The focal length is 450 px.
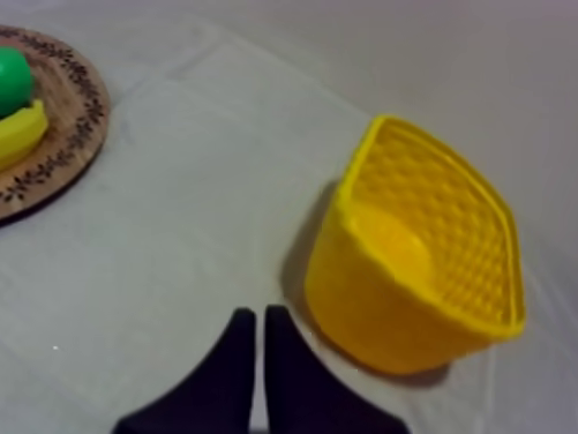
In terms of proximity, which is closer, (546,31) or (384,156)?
(384,156)

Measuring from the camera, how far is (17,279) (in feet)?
0.881

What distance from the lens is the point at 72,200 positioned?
33.1 centimetres

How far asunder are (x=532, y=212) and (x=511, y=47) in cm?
26.9

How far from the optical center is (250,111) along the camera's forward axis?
0.518 metres

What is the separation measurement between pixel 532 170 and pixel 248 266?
496mm

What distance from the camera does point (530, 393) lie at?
416 millimetres

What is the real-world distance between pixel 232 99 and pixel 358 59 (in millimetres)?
215

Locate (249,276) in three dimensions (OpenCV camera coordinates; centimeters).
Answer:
(-3.2, 4.8, 36.3)

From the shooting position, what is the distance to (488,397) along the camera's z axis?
0.387 meters

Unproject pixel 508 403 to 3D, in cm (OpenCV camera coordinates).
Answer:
(22.7, 19.1, 39.4)

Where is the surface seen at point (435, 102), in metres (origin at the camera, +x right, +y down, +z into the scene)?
(0.214, -0.168, 0.617)

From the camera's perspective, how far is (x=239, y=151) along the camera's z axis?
460mm

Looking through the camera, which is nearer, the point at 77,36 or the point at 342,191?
the point at 342,191

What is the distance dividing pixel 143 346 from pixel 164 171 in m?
0.173

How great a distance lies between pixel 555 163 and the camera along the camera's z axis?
23.80 inches

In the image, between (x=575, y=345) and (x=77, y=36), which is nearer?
(x=77, y=36)

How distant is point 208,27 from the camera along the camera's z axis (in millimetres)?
622

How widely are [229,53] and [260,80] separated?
0.065 metres

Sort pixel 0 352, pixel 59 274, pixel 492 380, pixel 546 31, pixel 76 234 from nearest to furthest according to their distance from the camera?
pixel 0 352, pixel 59 274, pixel 76 234, pixel 492 380, pixel 546 31

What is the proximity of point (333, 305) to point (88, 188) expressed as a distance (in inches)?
8.62

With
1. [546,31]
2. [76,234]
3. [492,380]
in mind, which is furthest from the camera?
[546,31]

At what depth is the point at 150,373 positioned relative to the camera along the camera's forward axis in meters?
0.273
